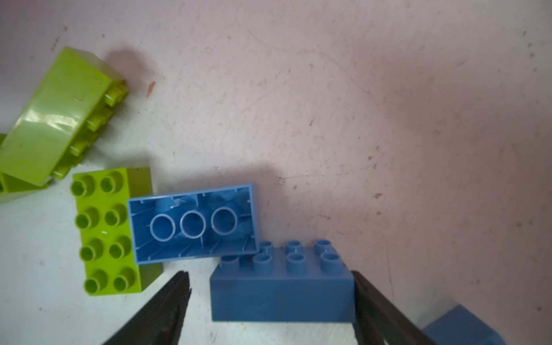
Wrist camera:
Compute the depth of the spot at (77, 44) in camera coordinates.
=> It's about 0.121 m away.
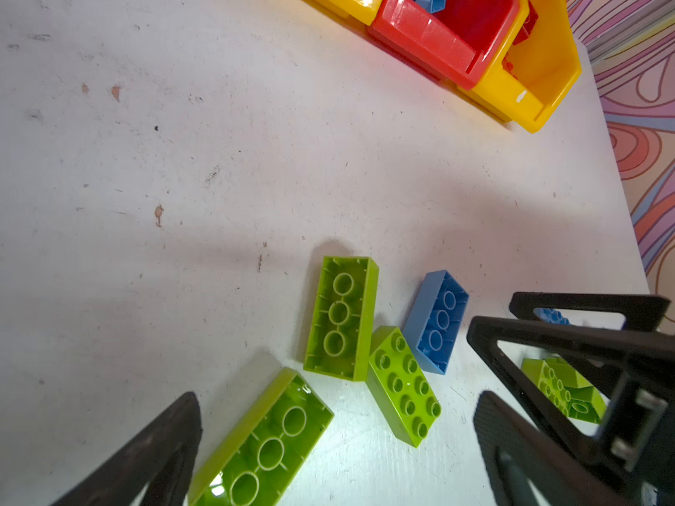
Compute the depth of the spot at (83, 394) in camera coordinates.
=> It's about 0.121 m away.
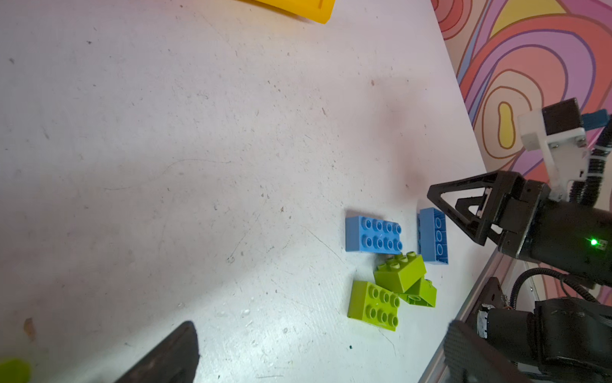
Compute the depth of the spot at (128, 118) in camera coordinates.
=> It's about 0.166 m away.
